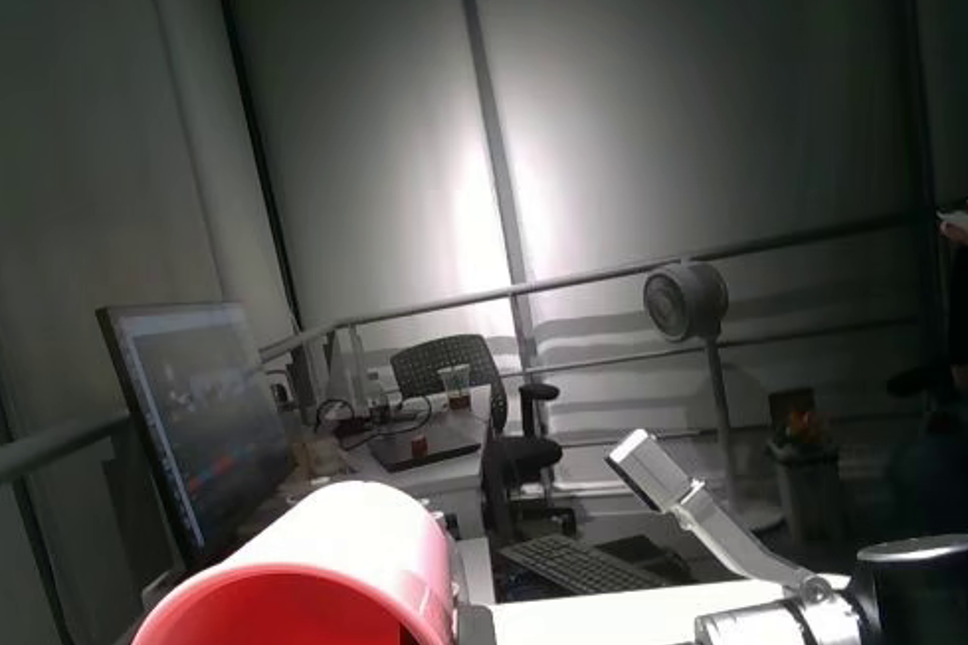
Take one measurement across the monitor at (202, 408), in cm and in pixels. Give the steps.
Real span ≈ 36.1 cm
Endpoints: (166, 305), (243, 522)
Span in the image = √((243 − 166)² + (522 − 305)²) = 230 px
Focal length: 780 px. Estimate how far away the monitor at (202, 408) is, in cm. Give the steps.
Depth = focal length × real span / span in the image = 780 × 36.1 / 230 = 122.4 cm
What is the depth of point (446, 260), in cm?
323.9
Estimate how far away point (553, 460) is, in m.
2.983
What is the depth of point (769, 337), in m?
2.989
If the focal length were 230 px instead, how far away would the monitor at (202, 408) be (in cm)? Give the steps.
Depth = focal length × real span / span in the image = 230 × 36.1 / 230 = 36.1 cm
